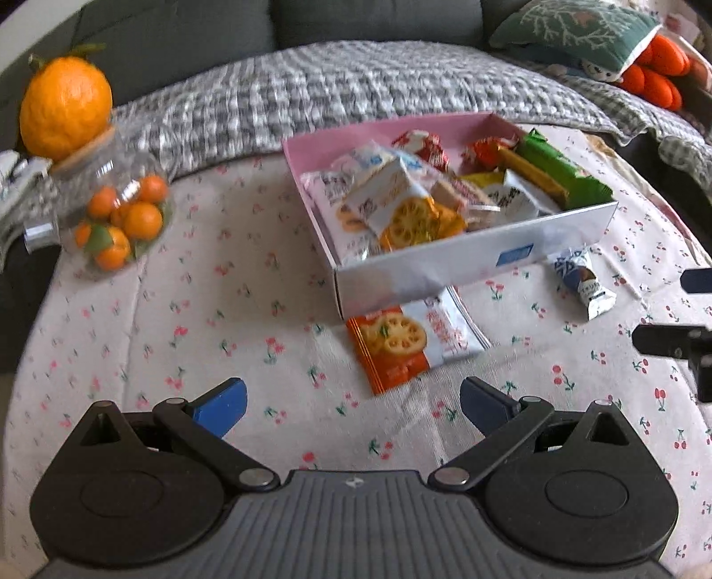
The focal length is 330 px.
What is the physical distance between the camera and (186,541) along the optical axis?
0.039m

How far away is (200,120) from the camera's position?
1.085ft

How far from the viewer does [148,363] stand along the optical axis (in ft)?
0.656

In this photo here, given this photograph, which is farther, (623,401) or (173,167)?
(173,167)

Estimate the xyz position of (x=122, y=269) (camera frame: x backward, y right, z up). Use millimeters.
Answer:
(-268, -227, 32)

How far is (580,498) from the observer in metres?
0.044

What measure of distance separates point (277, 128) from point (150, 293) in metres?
0.226

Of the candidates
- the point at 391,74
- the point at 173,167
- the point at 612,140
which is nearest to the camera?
the point at 173,167

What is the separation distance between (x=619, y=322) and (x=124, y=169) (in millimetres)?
445

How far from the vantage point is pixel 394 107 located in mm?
345

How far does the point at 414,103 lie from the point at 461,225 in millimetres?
254

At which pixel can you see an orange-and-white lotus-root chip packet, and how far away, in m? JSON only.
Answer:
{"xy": [414, 343], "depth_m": 0.181}

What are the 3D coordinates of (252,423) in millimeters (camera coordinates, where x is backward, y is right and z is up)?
(-170, -55, -67)

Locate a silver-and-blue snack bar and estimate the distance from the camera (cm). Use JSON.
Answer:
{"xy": [583, 280], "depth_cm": 19.2}

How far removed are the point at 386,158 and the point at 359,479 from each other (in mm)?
234

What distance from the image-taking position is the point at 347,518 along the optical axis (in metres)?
0.049

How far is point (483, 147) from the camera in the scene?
0.934 feet

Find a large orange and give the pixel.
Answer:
(66, 107)

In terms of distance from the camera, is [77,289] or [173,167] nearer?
[77,289]

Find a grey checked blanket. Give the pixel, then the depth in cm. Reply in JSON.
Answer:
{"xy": [356, 84], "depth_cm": 34.9}

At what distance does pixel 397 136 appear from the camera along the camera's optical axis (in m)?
0.317
